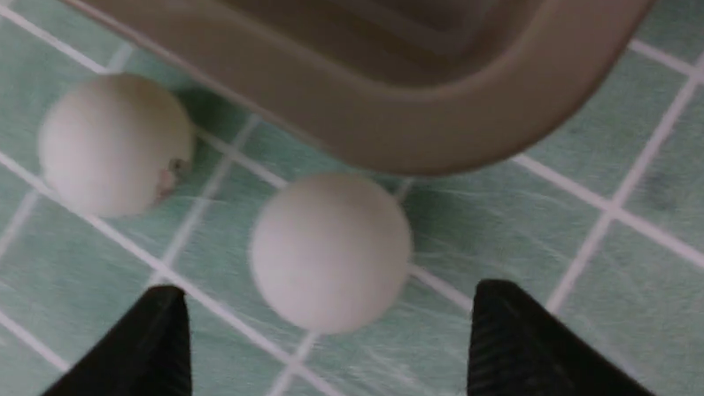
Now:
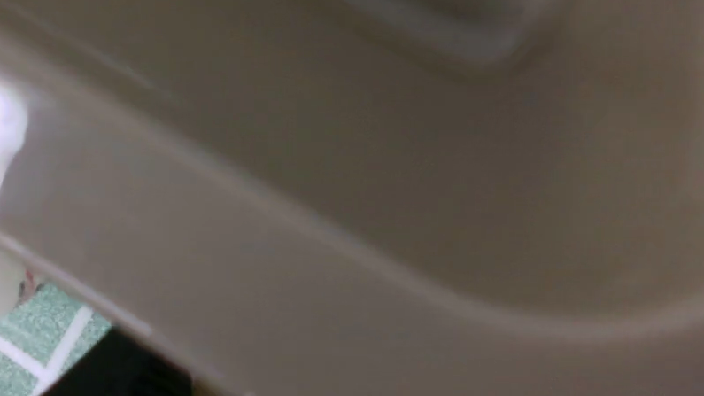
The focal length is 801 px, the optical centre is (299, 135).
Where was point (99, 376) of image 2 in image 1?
on the gripper
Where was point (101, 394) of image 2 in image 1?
on the gripper
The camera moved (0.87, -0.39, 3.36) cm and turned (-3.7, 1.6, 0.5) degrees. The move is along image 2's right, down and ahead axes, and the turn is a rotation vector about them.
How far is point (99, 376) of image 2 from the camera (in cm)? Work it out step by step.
In image 1: it moves with the camera, so can't triangulate
Estimated depth ~ 8.7 cm
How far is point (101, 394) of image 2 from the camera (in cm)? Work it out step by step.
In image 1: it moves with the camera, so can't triangulate
Estimated depth ~ 8.3 cm
